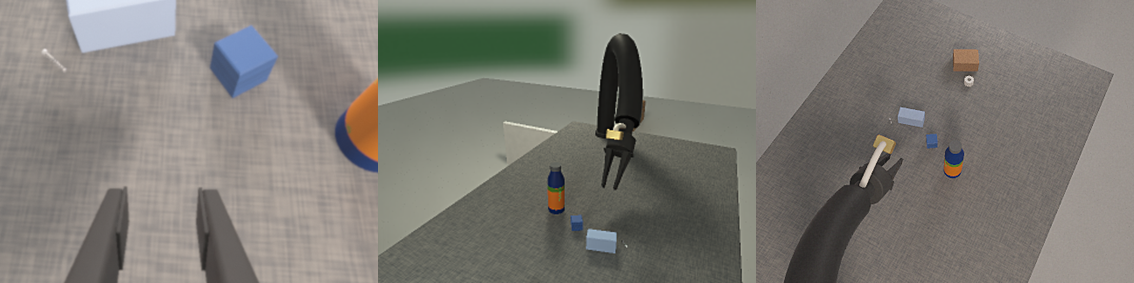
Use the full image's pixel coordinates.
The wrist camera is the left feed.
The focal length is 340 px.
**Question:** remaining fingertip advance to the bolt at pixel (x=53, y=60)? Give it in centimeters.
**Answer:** Around 14 cm

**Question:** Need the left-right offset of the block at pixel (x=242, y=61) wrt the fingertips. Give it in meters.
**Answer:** Right 0.05 m

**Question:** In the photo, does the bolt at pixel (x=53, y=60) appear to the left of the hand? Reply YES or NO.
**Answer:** YES

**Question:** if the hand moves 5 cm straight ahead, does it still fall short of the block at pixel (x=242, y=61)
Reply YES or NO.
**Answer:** YES

